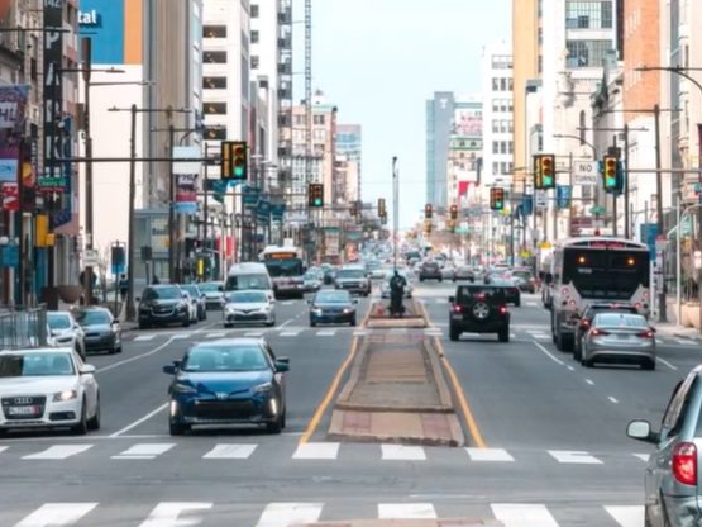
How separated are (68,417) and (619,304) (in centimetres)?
3360

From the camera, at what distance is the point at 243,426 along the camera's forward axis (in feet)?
128

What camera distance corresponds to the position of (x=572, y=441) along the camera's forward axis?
37027 millimetres

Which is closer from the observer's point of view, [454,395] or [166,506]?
[166,506]

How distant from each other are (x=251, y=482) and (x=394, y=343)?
4061cm

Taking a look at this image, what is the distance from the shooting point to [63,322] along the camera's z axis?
62.2 m

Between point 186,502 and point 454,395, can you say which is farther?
point 454,395

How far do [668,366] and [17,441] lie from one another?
28.3m

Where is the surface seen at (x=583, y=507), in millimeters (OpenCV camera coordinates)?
(2646, 2770, 24843)

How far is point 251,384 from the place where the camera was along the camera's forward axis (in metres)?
36.7

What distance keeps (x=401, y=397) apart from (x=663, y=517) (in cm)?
2720

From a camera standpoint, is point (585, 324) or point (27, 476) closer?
point (27, 476)

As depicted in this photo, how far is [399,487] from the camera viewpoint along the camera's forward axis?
27.6 m

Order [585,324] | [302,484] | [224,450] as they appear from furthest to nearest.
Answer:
[585,324]
[224,450]
[302,484]

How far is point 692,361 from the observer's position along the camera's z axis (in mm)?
62396

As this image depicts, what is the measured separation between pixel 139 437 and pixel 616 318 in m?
25.4

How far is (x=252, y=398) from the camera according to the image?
120ft

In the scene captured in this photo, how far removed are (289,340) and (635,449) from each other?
40209mm

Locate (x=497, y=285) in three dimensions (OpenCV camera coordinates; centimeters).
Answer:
(508, 77, 7586)

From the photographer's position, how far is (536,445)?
36052 millimetres

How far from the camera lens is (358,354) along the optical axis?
6437 cm

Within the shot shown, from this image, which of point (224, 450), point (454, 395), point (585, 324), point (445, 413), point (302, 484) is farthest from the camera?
point (585, 324)

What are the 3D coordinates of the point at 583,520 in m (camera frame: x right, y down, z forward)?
(2.47, 2.72, 23.22)
